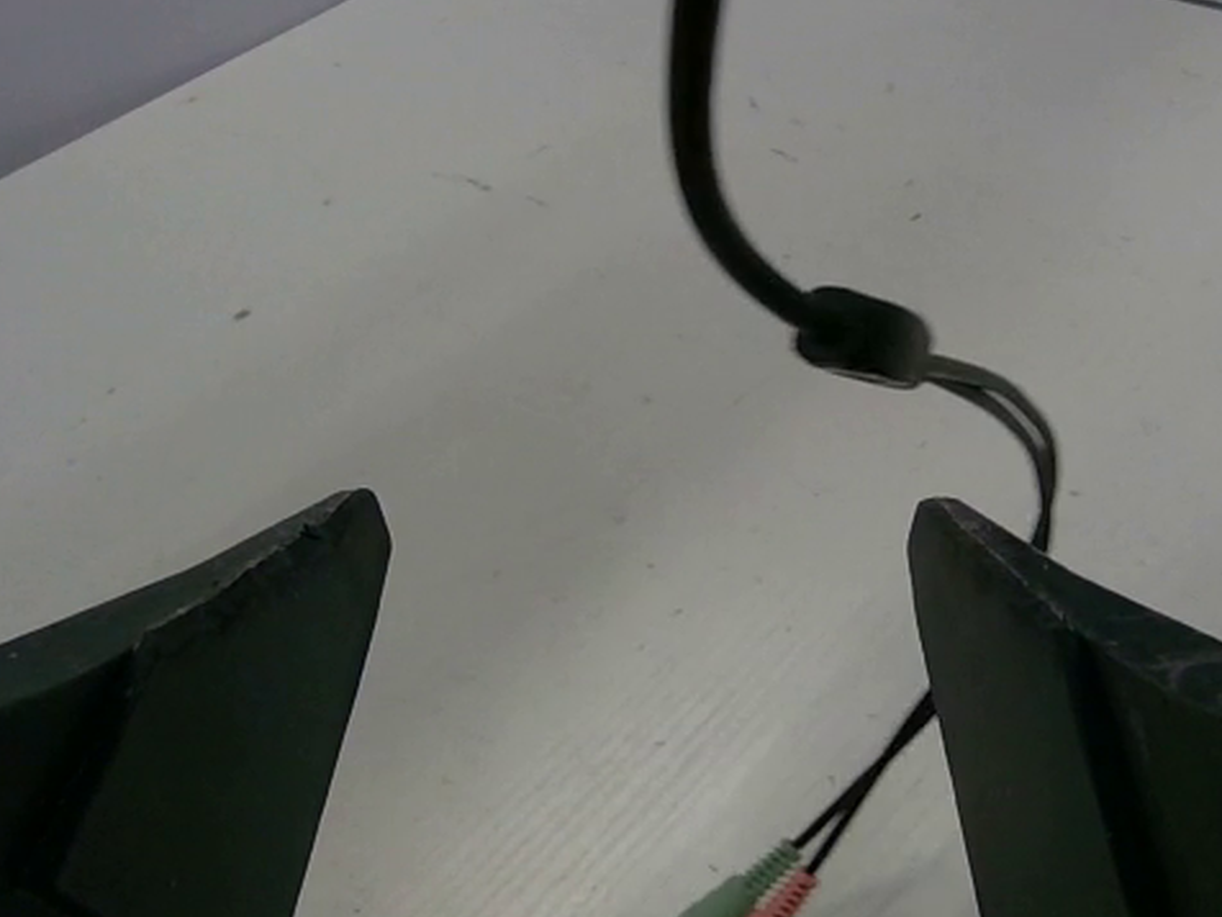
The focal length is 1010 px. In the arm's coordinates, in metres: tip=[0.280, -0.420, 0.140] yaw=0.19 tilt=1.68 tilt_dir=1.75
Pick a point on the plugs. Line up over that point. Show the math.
Plugs: at (735, 915)
Spot straight below the gripper: (729, 849)
Error right in the picture ≈ 0.001 m
Error up in the picture ≈ -0.015 m
Picture right, in the arm's axes = (cos(yaw), sin(yaw)) = (cos(0.19), sin(0.19)) = (0.982, 0.189)
Picture up, in the arm's axes = (-sin(yaw), cos(yaw)) = (-0.189, 0.982)
Move = error right × picture right + error up × picture up = 0.001 × (0.982, 0.189) + (-0.015) × (-0.189, 0.982) = (0.004, -0.015) m
Goal = tip + move = (0.280, -0.420) + (0.004, -0.015) = (0.284, -0.435) m
Length of the move = √(0.004² + (-0.015)²) = 0.016 m
Lined up before moving (within 0.02 m)? 0.016 < 0.02, so yes
